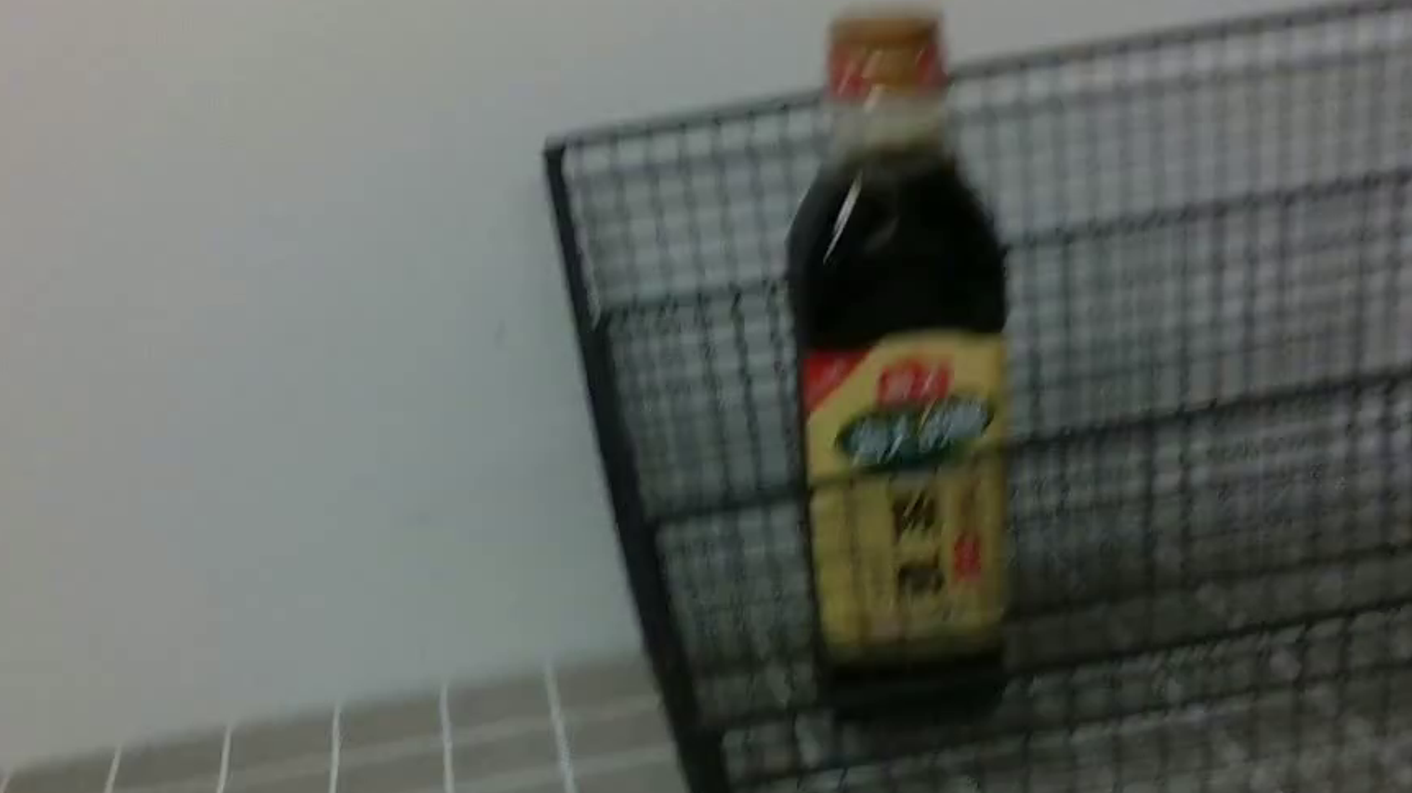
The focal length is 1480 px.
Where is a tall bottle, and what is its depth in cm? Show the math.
Position in the image: (894, 240)
Opposite edges: (799, 362), (1004, 362)
Size in the image = 1004 - 799 = 205 px
Real size: about 6.3 cm
Depth = focal length * real size / size in the image = 1480 * 6.3 / 205 = 45.5 cm
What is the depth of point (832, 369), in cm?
45.8
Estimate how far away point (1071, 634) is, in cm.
61.4
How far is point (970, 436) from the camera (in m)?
0.465
